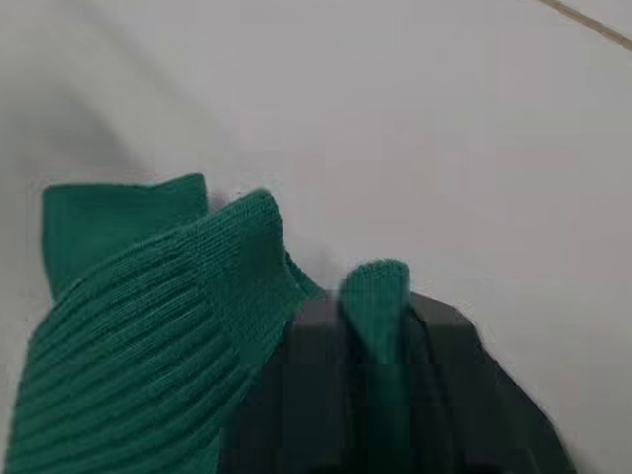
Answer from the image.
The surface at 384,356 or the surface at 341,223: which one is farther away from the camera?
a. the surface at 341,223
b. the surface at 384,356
a
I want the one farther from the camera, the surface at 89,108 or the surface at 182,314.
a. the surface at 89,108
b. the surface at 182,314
a
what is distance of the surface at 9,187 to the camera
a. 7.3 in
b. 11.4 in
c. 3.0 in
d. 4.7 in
a
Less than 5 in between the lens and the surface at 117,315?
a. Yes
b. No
a
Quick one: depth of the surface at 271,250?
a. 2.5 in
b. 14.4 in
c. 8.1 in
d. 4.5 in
d
